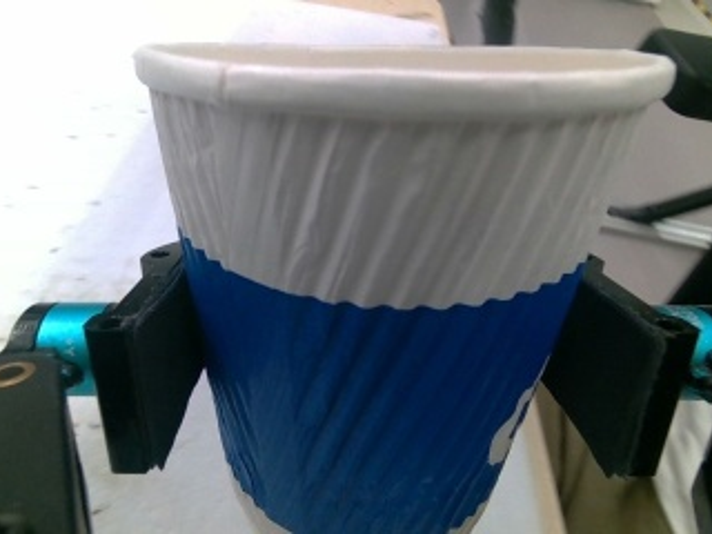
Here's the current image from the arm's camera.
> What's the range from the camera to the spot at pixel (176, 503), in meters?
Around 0.148 m
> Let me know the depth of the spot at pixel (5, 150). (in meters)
Around 0.235 m
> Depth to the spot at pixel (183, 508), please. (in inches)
Around 5.8 in
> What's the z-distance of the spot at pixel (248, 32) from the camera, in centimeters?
Around 35.5 cm
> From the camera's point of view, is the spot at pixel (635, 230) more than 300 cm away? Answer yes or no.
No
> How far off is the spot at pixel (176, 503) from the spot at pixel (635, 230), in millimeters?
Around 1440 mm
